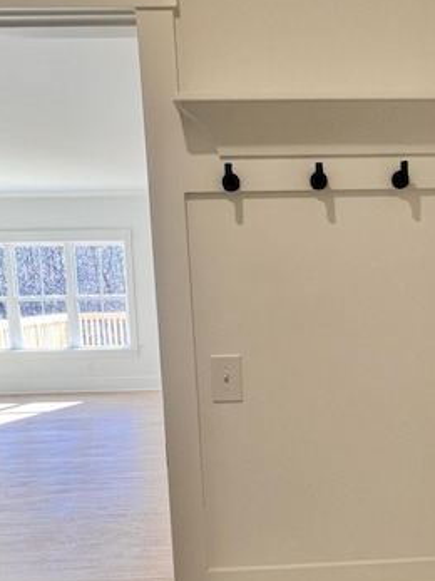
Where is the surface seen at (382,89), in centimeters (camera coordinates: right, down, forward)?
(42, -49, 145)

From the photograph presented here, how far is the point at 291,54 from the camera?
4.94ft

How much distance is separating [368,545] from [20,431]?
204 inches

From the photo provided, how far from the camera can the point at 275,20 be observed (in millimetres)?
1514

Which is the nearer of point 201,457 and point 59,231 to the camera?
point 201,457

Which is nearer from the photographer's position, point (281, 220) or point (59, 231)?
point (281, 220)

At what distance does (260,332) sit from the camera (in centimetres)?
150

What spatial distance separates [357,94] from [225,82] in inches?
13.3

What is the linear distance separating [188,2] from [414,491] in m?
1.38

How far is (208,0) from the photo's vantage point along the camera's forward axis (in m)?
1.54

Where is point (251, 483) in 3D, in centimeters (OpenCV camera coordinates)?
(10, 53, 150)

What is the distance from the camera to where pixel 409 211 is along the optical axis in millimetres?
1455

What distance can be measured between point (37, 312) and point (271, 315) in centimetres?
730

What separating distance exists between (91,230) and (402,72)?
6956mm

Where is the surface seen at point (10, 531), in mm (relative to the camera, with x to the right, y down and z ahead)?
(-1220, 1492, 3525)

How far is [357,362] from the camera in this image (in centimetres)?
148

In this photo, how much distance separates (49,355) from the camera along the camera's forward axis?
8.18 metres

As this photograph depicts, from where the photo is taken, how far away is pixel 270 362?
4.93 ft

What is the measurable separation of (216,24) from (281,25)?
159 millimetres

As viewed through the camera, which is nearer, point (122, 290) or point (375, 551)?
point (375, 551)

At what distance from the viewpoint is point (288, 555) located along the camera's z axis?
4.87 ft
